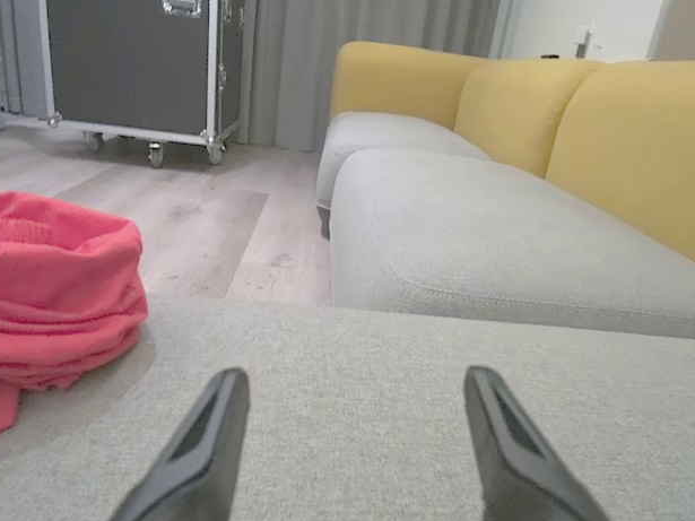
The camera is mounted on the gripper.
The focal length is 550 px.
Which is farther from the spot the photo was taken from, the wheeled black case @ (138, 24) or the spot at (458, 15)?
The spot at (458, 15)

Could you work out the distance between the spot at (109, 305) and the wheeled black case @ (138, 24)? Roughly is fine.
About 2.4 m

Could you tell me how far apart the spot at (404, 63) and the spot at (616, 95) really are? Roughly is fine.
About 1.6 m

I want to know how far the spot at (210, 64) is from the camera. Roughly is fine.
About 2.5 m

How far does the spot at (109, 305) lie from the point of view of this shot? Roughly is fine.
About 0.3 m

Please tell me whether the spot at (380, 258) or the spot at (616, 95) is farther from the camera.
The spot at (616, 95)

